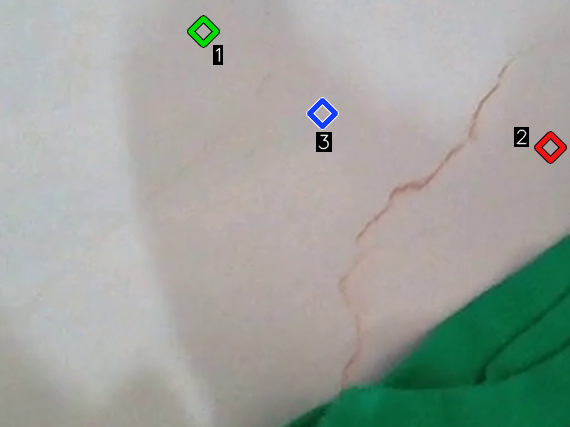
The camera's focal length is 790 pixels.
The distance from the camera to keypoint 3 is 166 mm.
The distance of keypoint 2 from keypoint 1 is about 85 mm.
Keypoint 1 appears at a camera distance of 162 mm.
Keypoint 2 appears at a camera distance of 186 mm.
